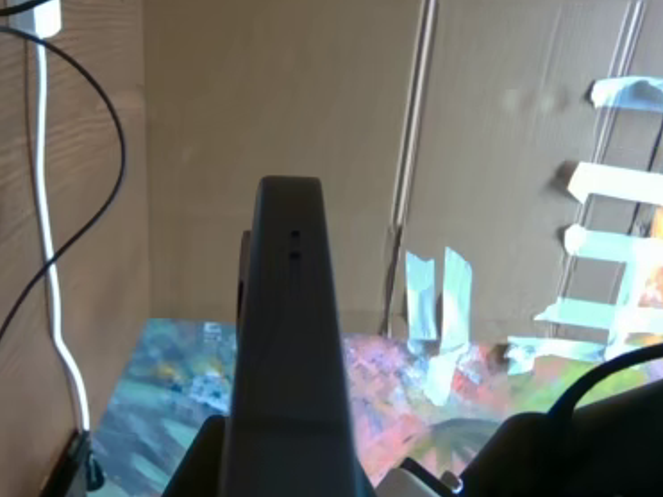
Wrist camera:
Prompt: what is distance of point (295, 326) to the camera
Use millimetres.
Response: 84 mm.

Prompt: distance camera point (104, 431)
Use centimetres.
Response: 119.1 cm.

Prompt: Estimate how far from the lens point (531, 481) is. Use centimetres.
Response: 23.3 cm.

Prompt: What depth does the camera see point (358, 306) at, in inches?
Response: 43.0 in.

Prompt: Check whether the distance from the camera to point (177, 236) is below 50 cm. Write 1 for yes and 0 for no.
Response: 0

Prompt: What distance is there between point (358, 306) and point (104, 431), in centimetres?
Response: 60.9 cm.

